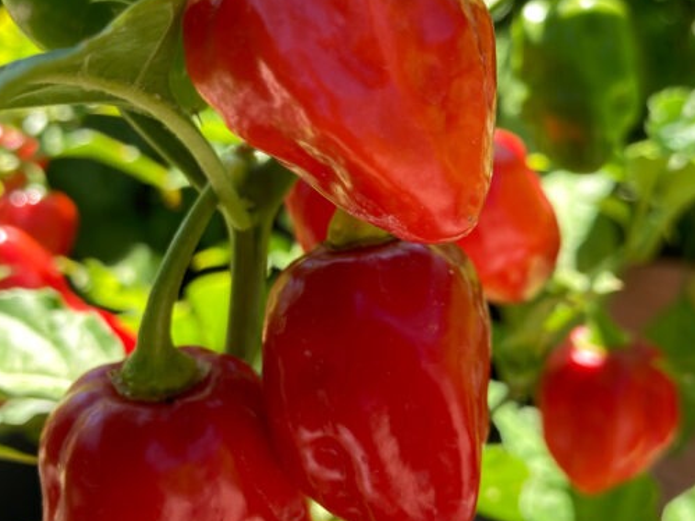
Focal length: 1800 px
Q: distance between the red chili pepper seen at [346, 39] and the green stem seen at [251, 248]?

Approx. 5.4 cm

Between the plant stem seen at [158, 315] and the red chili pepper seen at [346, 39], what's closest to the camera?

The red chili pepper

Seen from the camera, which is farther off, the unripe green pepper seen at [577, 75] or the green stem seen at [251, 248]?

The unripe green pepper

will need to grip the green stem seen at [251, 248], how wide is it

Approx. 0.5 cm

